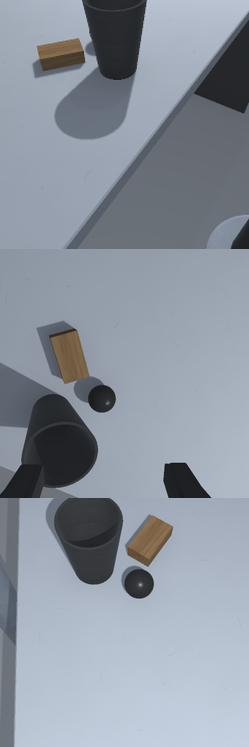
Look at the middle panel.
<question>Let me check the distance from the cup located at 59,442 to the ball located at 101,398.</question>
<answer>0.083 m</answer>
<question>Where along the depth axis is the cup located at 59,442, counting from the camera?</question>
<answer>0.341 m</answer>
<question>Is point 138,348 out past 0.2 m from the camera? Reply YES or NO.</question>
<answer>YES</answer>
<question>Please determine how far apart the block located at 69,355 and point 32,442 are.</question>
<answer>0.117 m</answer>
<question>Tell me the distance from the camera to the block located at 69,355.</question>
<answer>0.328 m</answer>
